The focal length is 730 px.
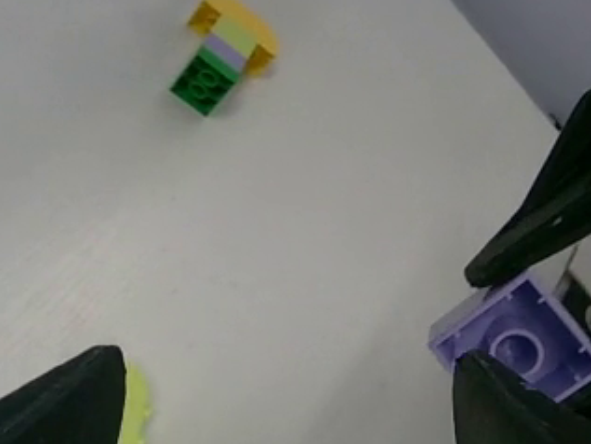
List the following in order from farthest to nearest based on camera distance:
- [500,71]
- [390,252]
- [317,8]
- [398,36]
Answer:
[500,71]
[398,36]
[317,8]
[390,252]

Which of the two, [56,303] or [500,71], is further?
[500,71]

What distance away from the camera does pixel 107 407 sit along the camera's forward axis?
13.6cm

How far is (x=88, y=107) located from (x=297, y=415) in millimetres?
236

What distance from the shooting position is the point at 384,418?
1.639ft

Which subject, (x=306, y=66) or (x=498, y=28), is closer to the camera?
(x=306, y=66)

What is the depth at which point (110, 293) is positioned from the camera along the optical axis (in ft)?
1.41

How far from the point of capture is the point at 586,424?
0.10 metres

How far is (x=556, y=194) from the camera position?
0.20m

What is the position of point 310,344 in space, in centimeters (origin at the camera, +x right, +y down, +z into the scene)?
(1.0, 8.3, 49.0)

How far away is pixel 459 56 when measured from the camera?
27.27 inches

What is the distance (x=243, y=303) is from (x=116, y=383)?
13.07 inches

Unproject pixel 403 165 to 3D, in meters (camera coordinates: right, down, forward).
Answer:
(0.089, -0.046, 0.601)

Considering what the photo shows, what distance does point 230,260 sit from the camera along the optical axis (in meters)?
0.48

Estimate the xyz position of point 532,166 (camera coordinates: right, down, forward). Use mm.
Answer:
(225, -52, 693)

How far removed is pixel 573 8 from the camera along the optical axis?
71.3cm

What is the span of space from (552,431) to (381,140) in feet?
1.68

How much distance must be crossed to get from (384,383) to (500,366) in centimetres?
39.3

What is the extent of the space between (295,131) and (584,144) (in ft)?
1.17

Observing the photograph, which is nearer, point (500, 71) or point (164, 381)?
point (164, 381)

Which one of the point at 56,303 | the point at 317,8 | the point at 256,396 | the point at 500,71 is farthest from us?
the point at 500,71

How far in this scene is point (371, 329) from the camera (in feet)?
1.71

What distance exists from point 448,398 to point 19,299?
0.31m
